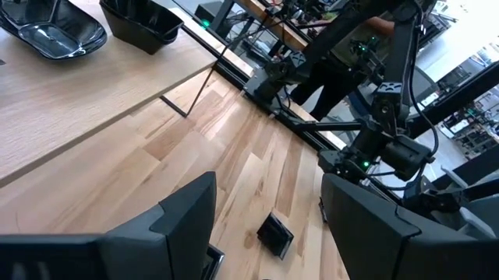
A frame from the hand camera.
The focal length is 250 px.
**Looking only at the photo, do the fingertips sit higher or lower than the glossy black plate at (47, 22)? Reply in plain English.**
The fingertips are lower in the photo.

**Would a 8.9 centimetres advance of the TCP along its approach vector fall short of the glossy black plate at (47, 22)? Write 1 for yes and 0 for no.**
1

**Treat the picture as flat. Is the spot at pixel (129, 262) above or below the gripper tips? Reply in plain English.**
The spot at pixel (129, 262) appears below the gripper tips in the picture.

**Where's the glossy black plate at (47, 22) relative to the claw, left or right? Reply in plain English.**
Left!

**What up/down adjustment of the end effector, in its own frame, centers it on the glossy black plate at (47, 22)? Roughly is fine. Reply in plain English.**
8 centimetres up relative to the gripper axis.

